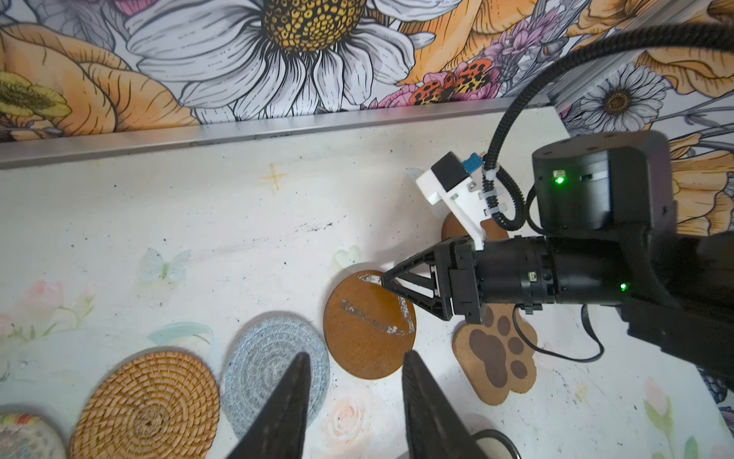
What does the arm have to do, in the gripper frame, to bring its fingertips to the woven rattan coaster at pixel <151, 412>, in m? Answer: left: 0.179 m / down: 0.154 m / forward: 0.073 m
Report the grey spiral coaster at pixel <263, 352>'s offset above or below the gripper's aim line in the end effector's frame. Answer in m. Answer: down: 0.140 m
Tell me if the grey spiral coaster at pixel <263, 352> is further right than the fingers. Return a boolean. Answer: false
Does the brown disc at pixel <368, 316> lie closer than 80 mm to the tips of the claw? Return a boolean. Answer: false
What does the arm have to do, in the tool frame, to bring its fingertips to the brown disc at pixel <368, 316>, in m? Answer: right: 0.014 m / down: 0.135 m / forward: 0.156 m
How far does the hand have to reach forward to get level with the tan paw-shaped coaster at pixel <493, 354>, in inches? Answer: 6.2 in
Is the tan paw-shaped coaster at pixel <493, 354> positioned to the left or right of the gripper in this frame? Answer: right
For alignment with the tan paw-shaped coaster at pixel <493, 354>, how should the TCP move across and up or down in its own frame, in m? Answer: right: 0.175 m / down: 0.201 m
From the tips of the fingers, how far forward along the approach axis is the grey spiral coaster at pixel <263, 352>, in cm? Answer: 11.7 cm
